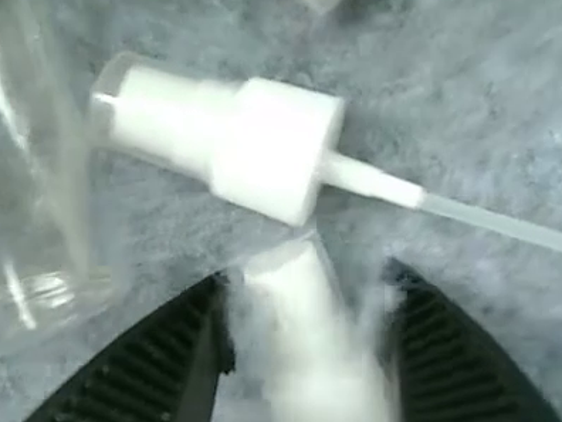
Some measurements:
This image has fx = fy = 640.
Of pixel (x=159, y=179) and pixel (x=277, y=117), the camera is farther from pixel (x=159, y=179).
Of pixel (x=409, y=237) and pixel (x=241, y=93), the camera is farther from pixel (x=409, y=237).
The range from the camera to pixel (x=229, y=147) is 4.1 inches.
